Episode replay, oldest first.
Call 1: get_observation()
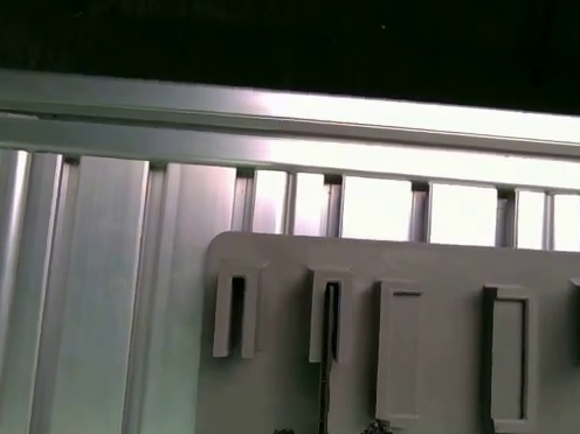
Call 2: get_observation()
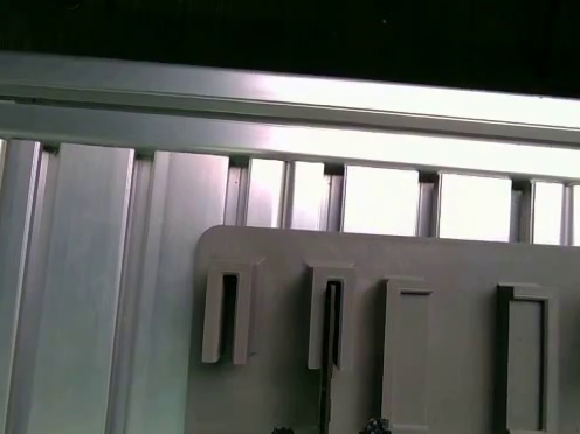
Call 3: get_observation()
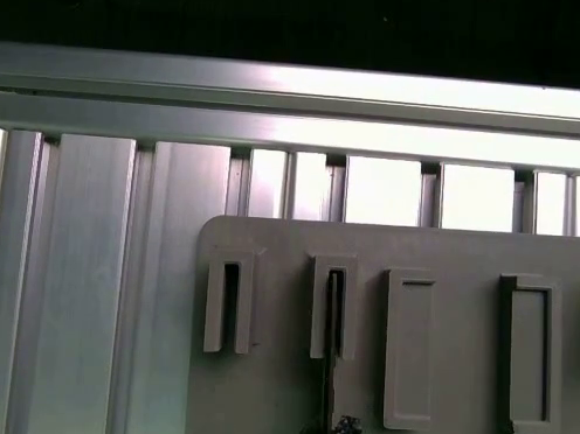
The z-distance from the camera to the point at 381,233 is 0.18 meters.
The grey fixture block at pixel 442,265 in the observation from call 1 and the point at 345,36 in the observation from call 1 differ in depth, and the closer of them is the grey fixture block at pixel 442,265 in the observation from call 1.
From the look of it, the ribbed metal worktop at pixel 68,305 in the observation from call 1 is 0.20 meters from the camera.
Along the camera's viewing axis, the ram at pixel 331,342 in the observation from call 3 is 0.16 meters out.
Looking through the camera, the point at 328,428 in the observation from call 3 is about 0.16 meters away.
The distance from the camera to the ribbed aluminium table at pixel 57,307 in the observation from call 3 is 0.18 meters.
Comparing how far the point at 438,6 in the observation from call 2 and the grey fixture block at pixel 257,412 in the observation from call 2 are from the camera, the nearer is the grey fixture block at pixel 257,412 in the observation from call 2.
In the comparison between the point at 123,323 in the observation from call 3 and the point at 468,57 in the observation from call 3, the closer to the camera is the point at 123,323 in the observation from call 3.
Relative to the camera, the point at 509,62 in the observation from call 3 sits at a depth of 1.02 meters.
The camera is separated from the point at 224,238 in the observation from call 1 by 0.20 meters.
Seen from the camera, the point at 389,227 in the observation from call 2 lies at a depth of 0.19 meters.
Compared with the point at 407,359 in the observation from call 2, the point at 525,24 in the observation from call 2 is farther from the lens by 0.87 meters.
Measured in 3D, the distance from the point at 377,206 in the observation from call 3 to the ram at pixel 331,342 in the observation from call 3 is 0.06 meters.
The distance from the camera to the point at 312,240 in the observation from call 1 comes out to 0.20 meters.
